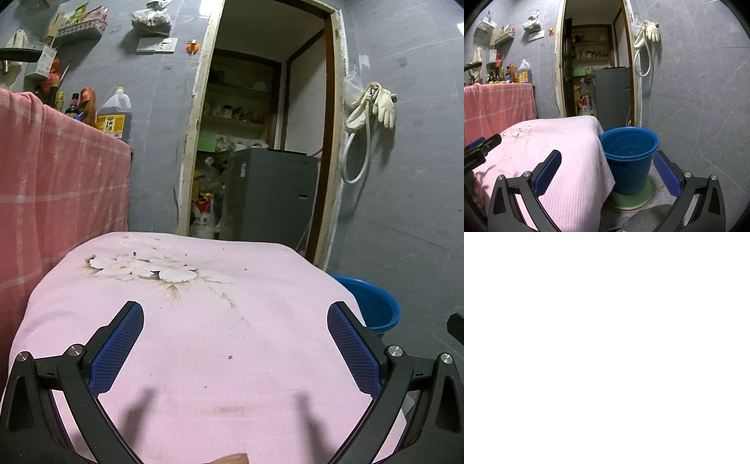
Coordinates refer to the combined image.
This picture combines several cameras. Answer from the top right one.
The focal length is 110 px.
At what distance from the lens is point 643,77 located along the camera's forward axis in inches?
33.67

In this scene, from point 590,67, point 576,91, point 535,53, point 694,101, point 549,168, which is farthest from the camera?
point 590,67

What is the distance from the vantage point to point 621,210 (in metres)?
0.451

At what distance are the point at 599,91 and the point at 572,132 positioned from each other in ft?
3.305

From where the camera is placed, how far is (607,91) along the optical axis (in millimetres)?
1289

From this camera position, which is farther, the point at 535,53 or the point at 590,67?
the point at 590,67

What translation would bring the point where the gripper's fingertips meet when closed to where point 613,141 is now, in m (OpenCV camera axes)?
(0.036, 0.081, 0.432)

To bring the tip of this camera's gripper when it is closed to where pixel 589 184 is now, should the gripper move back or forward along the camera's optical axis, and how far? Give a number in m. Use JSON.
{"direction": "forward", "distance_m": 0.053}

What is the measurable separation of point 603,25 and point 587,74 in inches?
48.07

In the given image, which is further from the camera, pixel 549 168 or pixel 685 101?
pixel 685 101

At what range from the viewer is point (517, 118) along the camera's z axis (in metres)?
0.528

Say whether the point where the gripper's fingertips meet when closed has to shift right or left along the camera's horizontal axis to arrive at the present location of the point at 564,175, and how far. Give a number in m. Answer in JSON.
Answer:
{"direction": "left", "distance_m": 0.076}

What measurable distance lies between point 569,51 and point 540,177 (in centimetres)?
190.2

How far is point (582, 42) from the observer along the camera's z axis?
179.6cm

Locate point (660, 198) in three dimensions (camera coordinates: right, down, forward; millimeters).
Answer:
(351, 510, 503)

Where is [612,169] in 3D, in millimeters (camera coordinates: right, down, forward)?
(26, 192, 390)

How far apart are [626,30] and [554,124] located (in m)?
1.158

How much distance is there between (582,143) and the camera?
0.877 ft

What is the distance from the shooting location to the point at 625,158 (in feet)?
1.097

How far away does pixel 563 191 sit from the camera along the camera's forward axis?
140mm

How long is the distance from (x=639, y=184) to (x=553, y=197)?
0.413 m

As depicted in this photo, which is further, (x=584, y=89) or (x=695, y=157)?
(x=584, y=89)

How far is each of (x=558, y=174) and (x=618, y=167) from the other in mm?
256

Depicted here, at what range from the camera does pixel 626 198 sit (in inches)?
17.82

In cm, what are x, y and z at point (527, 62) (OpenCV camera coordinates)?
(-68.9, -49.6, 68.5)

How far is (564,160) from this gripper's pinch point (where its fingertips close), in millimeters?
124

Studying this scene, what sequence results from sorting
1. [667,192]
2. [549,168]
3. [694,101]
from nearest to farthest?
[549,168]
[694,101]
[667,192]
